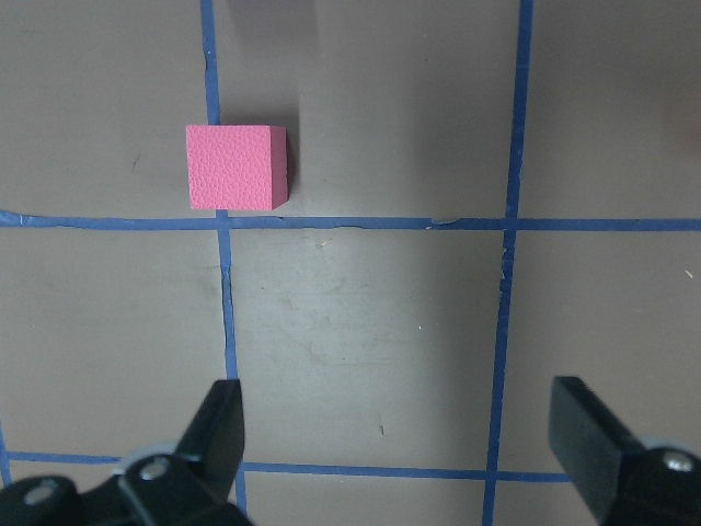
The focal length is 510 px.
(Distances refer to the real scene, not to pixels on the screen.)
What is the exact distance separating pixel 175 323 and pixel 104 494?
379 mm

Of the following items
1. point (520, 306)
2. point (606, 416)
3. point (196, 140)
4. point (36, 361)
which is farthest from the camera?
point (36, 361)

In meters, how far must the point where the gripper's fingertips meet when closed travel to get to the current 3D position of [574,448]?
0.05

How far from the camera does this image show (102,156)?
425 mm

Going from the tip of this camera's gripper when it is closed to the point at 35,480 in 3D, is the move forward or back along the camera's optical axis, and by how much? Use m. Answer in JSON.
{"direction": "back", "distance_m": 0.066}

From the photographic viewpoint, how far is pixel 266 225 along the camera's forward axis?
43.1cm

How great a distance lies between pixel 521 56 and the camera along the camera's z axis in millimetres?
386

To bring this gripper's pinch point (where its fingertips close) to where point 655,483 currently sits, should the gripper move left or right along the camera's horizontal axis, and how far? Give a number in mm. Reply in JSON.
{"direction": "right", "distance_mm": 42}

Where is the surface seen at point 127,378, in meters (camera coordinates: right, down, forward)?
(-0.216, 0.109, 0.477)

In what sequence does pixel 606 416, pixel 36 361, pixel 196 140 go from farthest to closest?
pixel 36 361
pixel 196 140
pixel 606 416

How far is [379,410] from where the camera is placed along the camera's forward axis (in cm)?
46.9

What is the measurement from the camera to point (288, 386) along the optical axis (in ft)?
1.54

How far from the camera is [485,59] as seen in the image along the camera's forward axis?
38.8 centimetres

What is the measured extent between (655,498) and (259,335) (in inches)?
15.62

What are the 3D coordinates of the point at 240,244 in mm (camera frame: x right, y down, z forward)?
(-102, -14, 437)

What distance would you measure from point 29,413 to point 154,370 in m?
0.14

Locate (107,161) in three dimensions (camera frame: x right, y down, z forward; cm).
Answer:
(-20.9, -8.3, 42.6)

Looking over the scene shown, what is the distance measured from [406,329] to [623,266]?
7.35 inches

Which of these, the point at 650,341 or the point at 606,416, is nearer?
the point at 606,416

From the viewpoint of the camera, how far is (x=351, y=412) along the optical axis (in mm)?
472

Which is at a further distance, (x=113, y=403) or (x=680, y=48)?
(x=113, y=403)

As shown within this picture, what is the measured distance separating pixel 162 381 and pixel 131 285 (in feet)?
0.31

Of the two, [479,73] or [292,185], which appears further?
[292,185]

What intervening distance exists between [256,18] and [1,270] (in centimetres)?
31.7

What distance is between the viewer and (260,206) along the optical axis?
1.202 feet

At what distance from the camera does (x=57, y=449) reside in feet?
1.65

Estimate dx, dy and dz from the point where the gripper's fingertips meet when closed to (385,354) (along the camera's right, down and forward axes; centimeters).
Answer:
(1.1, 4.4, 29.6)
